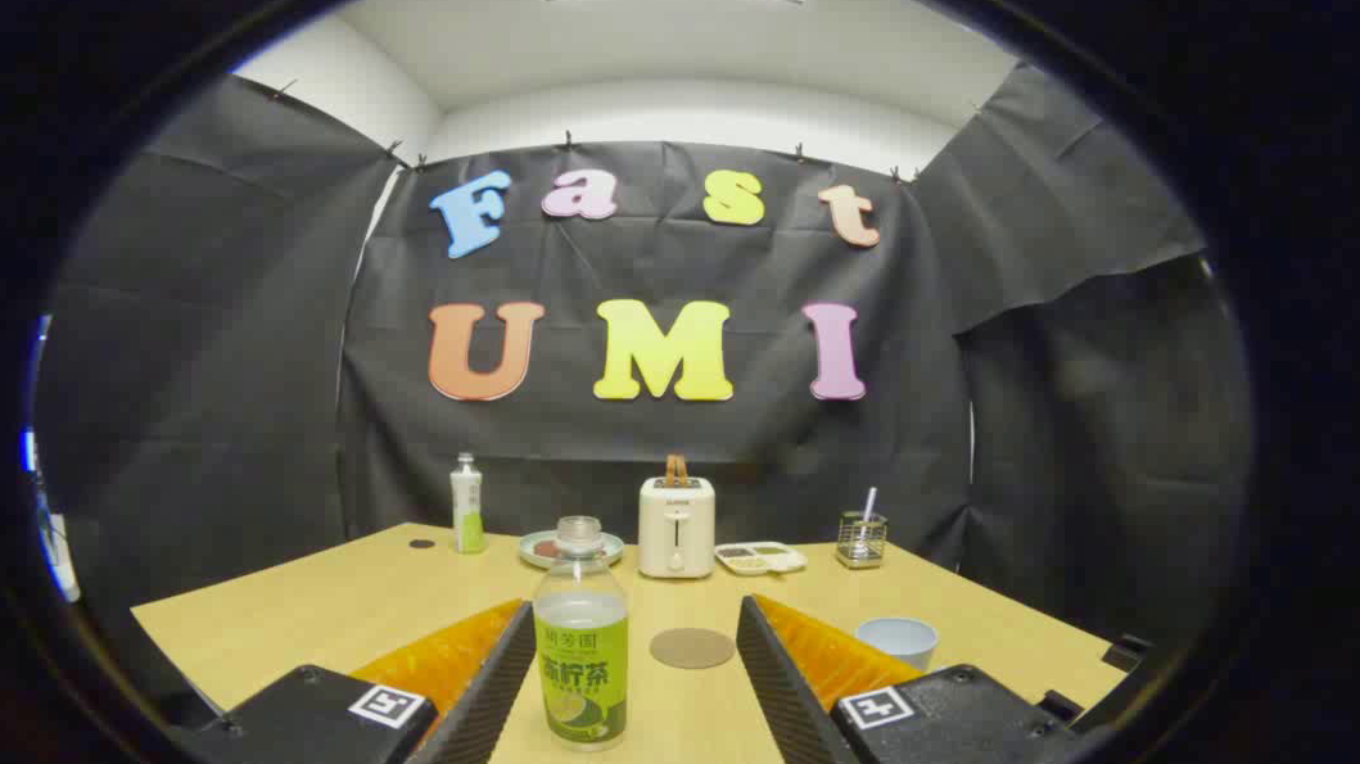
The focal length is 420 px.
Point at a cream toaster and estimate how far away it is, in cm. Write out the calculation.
Pixel: (676, 525)
Endpoints: (640, 525), (714, 525)
Apparent size = 714 - 640 = 74 px
True size: about 11.9 cm
Depth = focal length * true size / apparent size = 420 * 11.9 / 74 = 67.5 cm
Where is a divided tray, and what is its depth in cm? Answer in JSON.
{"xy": [762, 557], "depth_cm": 69.2}
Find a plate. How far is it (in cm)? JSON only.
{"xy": [540, 551], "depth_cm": 70.3}
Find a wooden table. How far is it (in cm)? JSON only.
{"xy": [325, 613], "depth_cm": 34.2}
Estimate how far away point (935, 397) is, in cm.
95.2
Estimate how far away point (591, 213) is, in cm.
99.7
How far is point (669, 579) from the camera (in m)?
0.644
